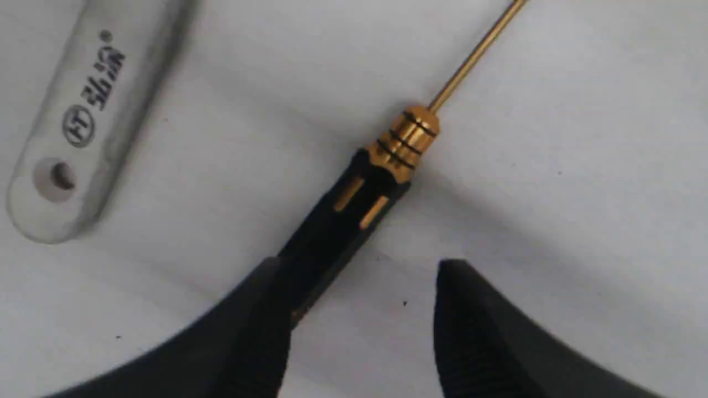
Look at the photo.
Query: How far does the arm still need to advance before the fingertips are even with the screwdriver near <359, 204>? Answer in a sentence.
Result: The forward distance from the fingertips along the gripper's axis to the screwdriver near <359, 204> is 1.0 in.
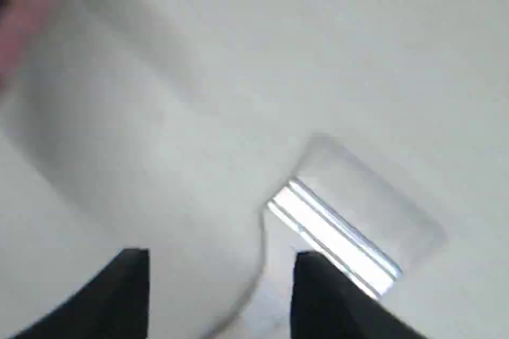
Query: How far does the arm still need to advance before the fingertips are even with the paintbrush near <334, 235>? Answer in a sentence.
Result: The forward distance from the fingertips along the gripper's axis to the paintbrush near <334, 235> is 7.1 in.
